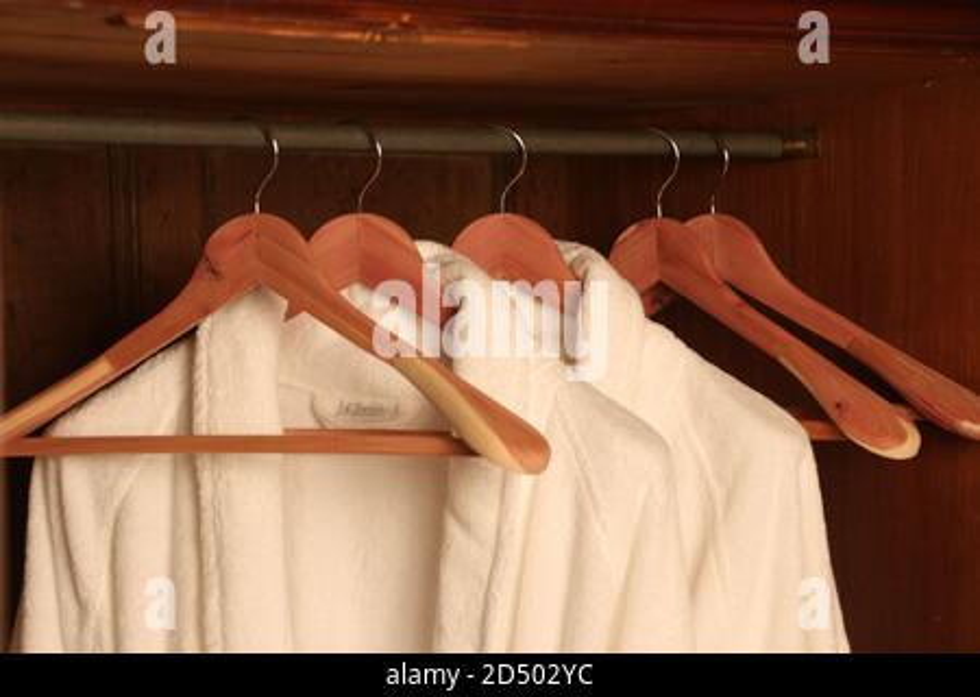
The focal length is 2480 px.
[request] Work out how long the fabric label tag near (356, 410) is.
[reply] 0.06 meters
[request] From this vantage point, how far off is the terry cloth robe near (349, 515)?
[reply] 1.83 meters
